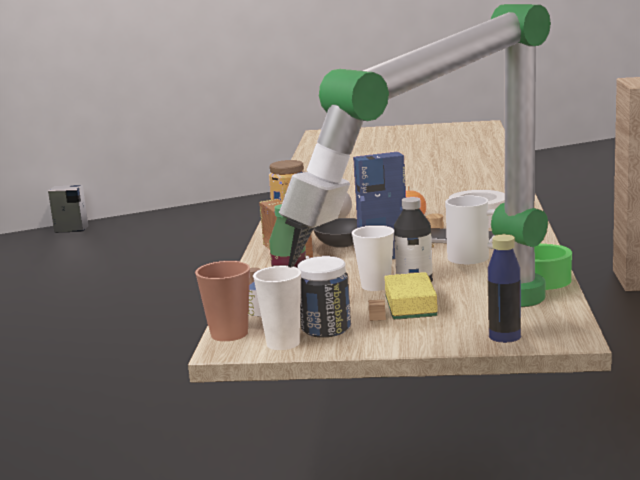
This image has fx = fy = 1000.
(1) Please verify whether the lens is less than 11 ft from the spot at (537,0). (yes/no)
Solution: no
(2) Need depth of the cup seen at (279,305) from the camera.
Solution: 4.6 ft
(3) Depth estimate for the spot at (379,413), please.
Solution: 8.6 ft
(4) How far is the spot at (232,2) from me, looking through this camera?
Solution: 15.3 ft
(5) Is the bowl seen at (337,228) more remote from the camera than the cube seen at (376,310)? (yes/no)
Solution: yes
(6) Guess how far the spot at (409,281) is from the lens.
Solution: 5.2 ft
